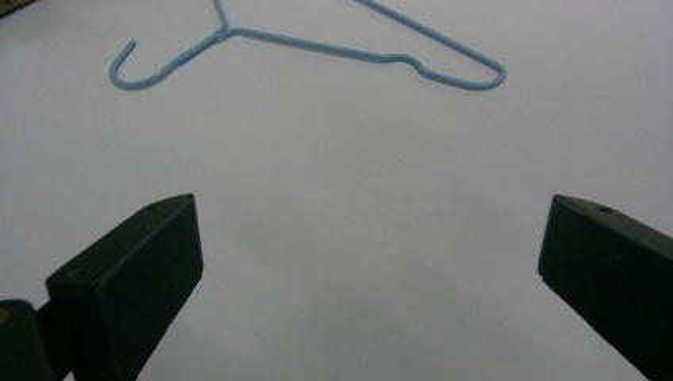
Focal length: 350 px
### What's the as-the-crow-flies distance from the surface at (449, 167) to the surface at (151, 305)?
~0.183 meters.

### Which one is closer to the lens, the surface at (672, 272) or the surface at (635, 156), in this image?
The surface at (672, 272).

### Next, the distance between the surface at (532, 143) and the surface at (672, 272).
~0.175 meters.

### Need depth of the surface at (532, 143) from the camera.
~0.219 meters.

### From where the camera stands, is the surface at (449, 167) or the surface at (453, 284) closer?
The surface at (453, 284).

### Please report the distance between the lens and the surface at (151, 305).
~0.069 meters.

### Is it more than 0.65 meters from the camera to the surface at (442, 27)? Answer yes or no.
No.

